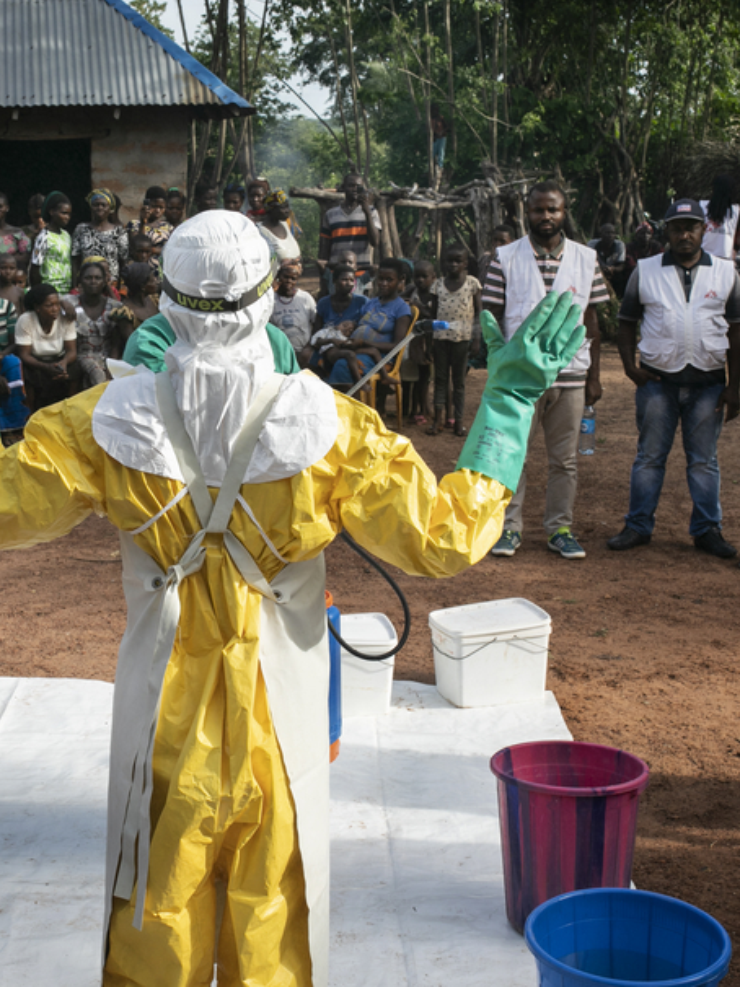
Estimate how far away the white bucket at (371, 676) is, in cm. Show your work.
Edge pixels: (368, 612), (370, 715)
True size ~ 36.1 cm
Apparent size = sqrt((370 - 368)**2 + (715 - 612)**2) = 103 px
Focal length ~ 1260 px
Distance = focal length * true size / apparent size = 1260 * 36.1 / 103 = 441.6 cm
